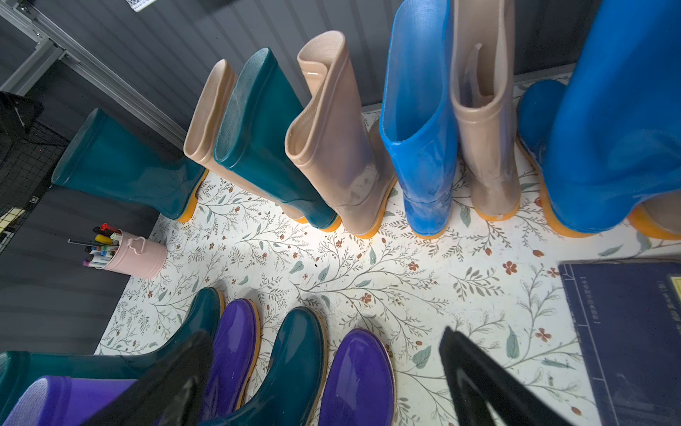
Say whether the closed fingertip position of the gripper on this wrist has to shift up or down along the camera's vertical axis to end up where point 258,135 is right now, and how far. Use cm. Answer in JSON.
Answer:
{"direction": "up", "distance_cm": 13.2}

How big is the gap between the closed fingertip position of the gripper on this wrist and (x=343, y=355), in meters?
0.28

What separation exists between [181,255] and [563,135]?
30.40 inches

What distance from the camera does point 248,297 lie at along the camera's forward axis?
494mm

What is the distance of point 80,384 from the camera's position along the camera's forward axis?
0.25 m

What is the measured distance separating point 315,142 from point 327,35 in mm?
129

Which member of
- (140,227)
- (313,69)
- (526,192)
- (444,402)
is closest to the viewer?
(313,69)

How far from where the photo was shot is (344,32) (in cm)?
46.6

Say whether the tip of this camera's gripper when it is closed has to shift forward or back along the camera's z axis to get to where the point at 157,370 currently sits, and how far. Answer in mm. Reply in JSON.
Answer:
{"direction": "back", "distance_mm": 20}

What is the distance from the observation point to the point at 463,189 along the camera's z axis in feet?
1.33

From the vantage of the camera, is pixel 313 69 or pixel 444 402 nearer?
pixel 313 69

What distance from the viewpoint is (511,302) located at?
31.9 centimetres

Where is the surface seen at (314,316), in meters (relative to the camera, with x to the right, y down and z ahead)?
(-0.025, 0.163, 0.388)

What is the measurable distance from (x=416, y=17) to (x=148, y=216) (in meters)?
0.90

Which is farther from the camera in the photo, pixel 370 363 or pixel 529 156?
pixel 529 156

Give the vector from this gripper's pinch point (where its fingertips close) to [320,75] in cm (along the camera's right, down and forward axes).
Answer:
(-1.1, -18.8, 16.8)

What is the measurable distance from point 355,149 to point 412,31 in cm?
12.3

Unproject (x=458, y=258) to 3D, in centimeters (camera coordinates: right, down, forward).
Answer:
(19.8, 7.1, 36.6)

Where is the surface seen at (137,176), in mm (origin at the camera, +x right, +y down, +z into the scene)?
(-448, -69, 556)

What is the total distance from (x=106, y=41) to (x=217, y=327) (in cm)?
69.7

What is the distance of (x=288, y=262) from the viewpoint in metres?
0.49

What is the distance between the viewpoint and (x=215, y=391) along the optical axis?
0.40 meters

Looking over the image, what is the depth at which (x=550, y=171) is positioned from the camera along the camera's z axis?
0.974ft

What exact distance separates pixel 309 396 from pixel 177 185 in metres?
0.58

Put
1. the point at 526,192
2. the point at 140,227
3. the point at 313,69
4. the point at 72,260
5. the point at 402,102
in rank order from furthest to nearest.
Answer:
the point at 140,227 → the point at 72,260 → the point at 526,192 → the point at 313,69 → the point at 402,102

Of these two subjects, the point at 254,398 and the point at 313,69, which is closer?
the point at 313,69

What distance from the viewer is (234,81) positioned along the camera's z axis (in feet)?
1.17
